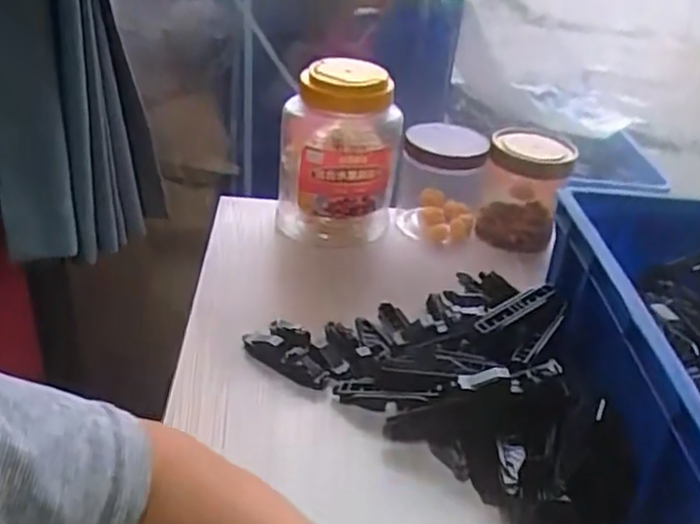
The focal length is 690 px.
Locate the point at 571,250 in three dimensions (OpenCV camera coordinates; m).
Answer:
(0.171, -0.009, 0.532)

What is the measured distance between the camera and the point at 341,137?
602 millimetres

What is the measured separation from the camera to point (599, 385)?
458 mm

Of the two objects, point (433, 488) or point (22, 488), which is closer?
point (22, 488)

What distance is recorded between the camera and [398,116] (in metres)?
0.640

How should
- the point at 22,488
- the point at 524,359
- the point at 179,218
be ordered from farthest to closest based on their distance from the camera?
1. the point at 179,218
2. the point at 524,359
3. the point at 22,488

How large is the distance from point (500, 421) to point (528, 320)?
9.5 centimetres

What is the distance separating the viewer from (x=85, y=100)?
69.4 cm

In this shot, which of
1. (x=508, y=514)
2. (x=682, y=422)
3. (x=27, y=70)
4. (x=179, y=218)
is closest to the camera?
(x=682, y=422)

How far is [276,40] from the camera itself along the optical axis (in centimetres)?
79.4

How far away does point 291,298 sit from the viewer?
2.187 ft

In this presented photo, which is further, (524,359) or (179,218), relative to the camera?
(179,218)

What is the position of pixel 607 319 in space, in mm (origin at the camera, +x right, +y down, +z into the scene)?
(176, 39, 472)

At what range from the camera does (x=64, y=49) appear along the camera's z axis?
2.177 feet

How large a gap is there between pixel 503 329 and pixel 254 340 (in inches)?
7.49

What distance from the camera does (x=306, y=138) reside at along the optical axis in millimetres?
622

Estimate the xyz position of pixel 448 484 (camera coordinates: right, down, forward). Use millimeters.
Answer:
(65, 147, 456)

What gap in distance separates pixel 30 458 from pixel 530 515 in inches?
11.78

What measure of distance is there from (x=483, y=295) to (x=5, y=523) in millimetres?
386

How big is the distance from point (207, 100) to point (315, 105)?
0.381m

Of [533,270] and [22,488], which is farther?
[533,270]

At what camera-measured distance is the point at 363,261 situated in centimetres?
68.1

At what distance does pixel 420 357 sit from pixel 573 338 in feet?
0.362
